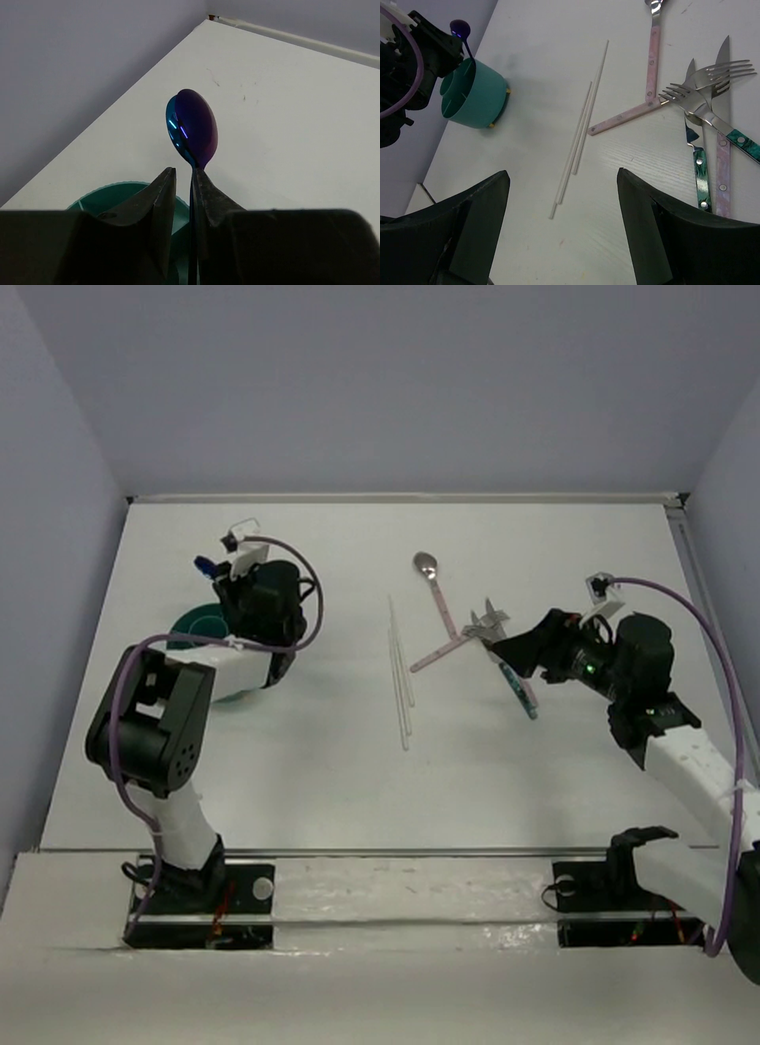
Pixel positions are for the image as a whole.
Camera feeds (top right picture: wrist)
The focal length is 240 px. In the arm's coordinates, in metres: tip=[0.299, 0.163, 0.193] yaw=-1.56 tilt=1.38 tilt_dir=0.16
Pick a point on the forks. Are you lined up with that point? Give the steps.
Forks: at (691, 102)
Spot straight below the gripper: (659, 210)
Offset right in the picture ≈ 0.064 m
Offset up in the picture ≈ 0.108 m
Picture right, in the arm's axes = (cos(yaw), sin(yaw)) = (cos(-1.56), sin(-1.56)) = (0.011, -1.000)
Picture up, in the arm's axes = (-sin(yaw), cos(yaw)) = (1.000, 0.011)
Move = offset right × picture right + offset up × picture up = 0.064 × (0.011, -1.000) + 0.108 × (1.000, 0.011) = (0.109, -0.063) m
Target = tip + move = (0.299, 0.163) + (0.109, -0.063) = (0.408, 0.100) m
Length of the move = √(0.109² + (-0.063)²) = 0.126 m
Lined up (within 0.02 m)? 0.126 ≥ 0.02, so no
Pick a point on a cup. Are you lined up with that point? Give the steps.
Cup: at (475, 94)
Spot straight below the gripper: (659, 210)
Offset right in the picture ≈ -0.291 m
Offset up in the picture ≈ 0.248 m
Picture right, in the arm's axes = (cos(yaw), sin(yaw)) = (cos(-1.56), sin(-1.56)) = (0.011, -1.000)
Picture up, in the arm's axes = (-sin(yaw), cos(yaw)) = (1.000, 0.011)
Move = offset right × picture right + offset up × picture up = -0.291 × (0.011, -1.000) + 0.248 × (1.000, 0.011) = (0.245, 0.294) m
Target = tip + move = (0.299, 0.163) + (0.245, 0.294) = (0.544, 0.457) m
Length of the move = √(0.245² + 0.294²) = 0.383 m
Lined up (within 0.02 m)? 0.383 ≥ 0.02, so no
